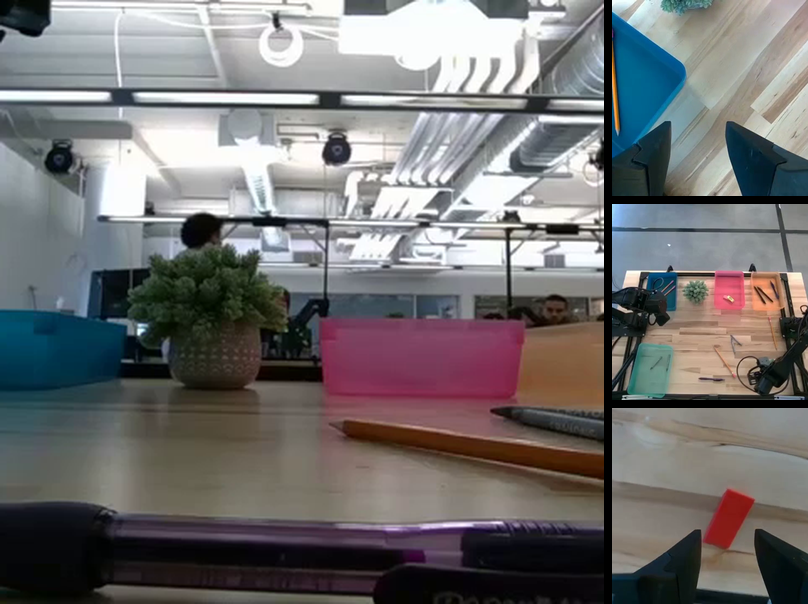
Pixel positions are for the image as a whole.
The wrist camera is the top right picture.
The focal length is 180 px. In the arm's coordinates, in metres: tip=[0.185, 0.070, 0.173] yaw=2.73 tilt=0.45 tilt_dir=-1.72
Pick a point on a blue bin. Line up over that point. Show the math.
Blue bin: pixel (649, 81)
Where the gripper would land: (706, 120)
Error right in the picture ≈ -0.101 m
Error up in the picture ≈ 0.068 m
Picture right, in the arm's axes = (cos(yaw), sin(yaw)) = (cos(2.73), sin(2.73)) = (-0.916, 0.400)
Picture up, in the arm's axes = (-sin(yaw), cos(yaw)) = (-0.400, -0.916)
Move = error right * picture right + error up * picture up = -0.101 * (-0.916, 0.400) + 0.068 * (-0.400, -0.916) = (0.065, -0.103) m
New position = tip + move = (0.185, 0.070) + (0.065, -0.103) = (0.250, -0.033) m
Length of the move = sqrt(0.065^2 + (-0.103)^2) = 0.122 m
Already lined up (within 0.02 m)? 0.122 >= 0.02, so no
